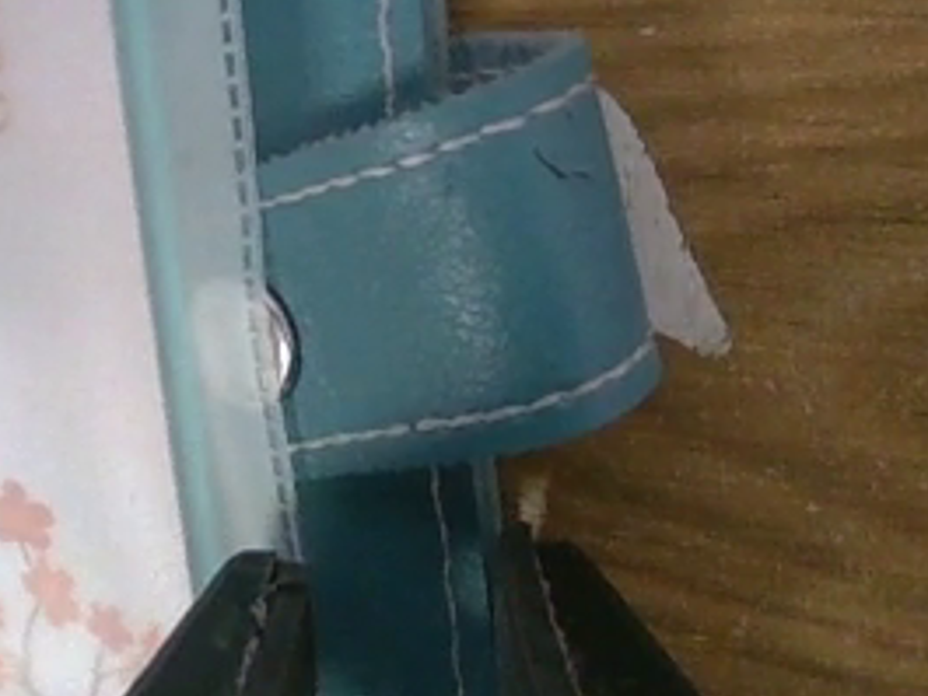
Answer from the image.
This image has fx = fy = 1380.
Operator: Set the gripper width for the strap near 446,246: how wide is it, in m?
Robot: about 0.023m
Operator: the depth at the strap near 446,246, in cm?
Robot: about 8.2cm
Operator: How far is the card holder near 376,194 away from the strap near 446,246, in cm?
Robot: about 0.6cm
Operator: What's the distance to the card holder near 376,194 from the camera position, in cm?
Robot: about 8.4cm
